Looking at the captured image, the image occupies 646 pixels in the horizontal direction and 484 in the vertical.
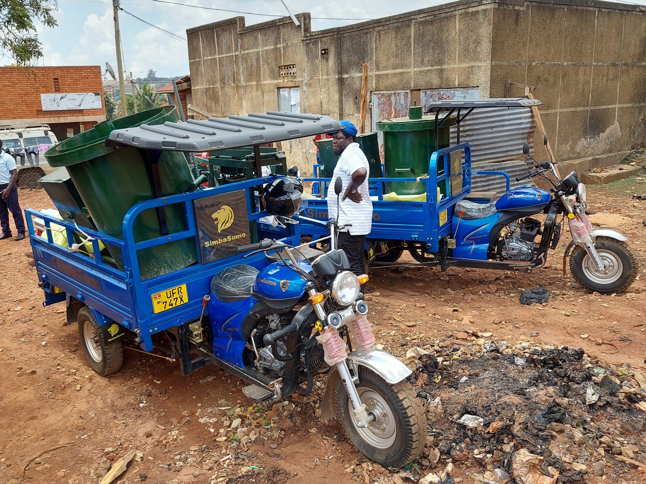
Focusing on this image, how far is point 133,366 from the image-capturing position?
491 cm

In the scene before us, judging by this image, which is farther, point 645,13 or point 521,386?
point 645,13

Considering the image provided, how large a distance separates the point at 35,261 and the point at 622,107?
12.9 m

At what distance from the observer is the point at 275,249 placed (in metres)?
3.54

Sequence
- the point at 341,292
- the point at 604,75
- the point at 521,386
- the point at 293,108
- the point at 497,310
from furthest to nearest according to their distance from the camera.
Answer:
1. the point at 293,108
2. the point at 604,75
3. the point at 497,310
4. the point at 521,386
5. the point at 341,292

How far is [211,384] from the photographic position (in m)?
4.46

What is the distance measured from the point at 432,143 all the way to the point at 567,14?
6465 millimetres

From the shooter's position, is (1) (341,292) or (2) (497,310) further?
(2) (497,310)

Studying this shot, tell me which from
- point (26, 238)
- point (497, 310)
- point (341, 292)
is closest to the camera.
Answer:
point (341, 292)

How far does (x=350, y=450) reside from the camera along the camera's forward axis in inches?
136

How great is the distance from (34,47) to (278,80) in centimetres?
653

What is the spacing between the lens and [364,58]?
12.3 metres

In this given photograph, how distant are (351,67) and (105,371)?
10.2m

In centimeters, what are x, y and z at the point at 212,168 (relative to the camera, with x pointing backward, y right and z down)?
(-486, -105, -69)

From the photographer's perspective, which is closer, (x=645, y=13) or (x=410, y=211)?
(x=410, y=211)

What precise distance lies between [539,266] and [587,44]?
7634 mm

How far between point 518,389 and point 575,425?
44cm

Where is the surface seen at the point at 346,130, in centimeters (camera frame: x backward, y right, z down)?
(-534, 24, -116)

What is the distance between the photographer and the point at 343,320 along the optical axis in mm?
3173

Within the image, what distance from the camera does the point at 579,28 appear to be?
35.8ft

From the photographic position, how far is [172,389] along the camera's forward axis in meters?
4.46

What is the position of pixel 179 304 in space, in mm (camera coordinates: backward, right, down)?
(-3852, -1066, 458)

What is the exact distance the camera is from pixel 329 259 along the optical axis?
320 cm
